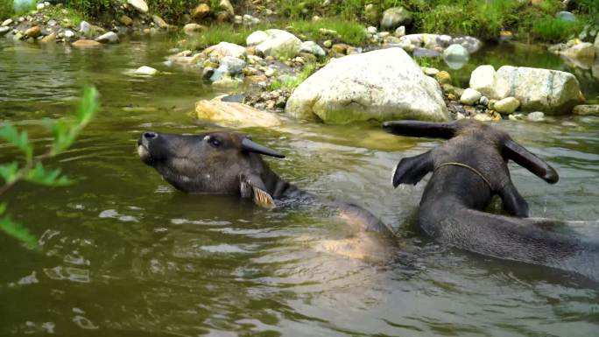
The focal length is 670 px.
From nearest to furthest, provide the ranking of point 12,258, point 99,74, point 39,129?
point 12,258 → point 39,129 → point 99,74

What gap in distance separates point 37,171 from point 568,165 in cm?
702

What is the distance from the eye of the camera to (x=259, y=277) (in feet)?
14.2

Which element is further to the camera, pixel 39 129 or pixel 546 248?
pixel 39 129

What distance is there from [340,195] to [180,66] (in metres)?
9.46

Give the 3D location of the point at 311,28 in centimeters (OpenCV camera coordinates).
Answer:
(33, -392, 1877)

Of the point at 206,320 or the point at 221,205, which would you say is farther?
the point at 221,205

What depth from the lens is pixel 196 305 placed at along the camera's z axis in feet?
12.6

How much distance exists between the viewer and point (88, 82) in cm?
1241

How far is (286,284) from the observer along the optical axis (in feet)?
13.9

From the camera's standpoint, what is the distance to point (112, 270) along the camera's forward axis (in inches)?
168

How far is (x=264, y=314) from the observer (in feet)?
12.3

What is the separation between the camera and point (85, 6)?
65.3 ft

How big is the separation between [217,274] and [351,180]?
2736 mm

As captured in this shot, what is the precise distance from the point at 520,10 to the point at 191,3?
37.6ft

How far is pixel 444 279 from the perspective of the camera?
4449 millimetres

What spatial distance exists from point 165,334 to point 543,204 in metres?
4.13

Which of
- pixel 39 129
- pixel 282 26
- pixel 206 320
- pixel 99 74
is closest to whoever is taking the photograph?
pixel 206 320

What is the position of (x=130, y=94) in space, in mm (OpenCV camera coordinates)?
(-2856, -1246, 11359)

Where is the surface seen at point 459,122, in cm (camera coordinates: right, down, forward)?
(151, -44, 634)

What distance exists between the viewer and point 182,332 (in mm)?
3496

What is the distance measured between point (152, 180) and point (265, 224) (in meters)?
1.63

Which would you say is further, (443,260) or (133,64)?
(133,64)
